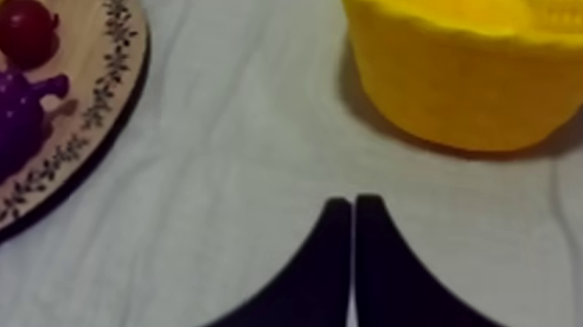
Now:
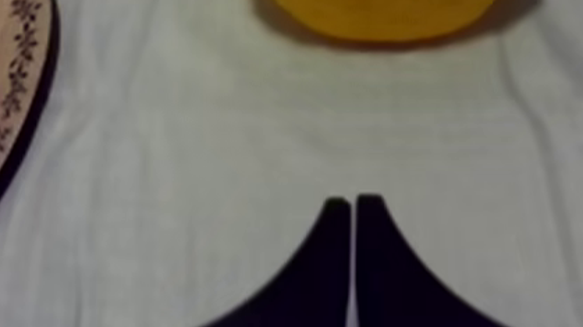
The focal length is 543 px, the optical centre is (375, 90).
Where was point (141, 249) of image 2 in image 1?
[195, 282]
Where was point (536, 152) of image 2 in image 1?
[568, 269]
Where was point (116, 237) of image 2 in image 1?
[172, 265]
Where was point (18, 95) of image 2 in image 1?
[101, 111]
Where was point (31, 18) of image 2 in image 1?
[124, 43]
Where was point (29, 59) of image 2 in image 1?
[118, 81]
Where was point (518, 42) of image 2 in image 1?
[569, 170]
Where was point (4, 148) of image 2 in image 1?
[79, 156]
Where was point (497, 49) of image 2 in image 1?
[550, 172]
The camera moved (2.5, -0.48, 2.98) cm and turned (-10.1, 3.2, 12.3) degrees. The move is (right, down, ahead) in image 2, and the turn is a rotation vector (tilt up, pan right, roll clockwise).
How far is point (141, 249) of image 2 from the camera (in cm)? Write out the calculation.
Match in image 1: (195, 282)
Lens distortion: too large to triangulate
Depth ~ 24.1 cm
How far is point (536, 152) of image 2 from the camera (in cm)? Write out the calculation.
Match in image 1: (568, 269)
Lens distortion: too large to triangulate
Depth ~ 27.3 cm
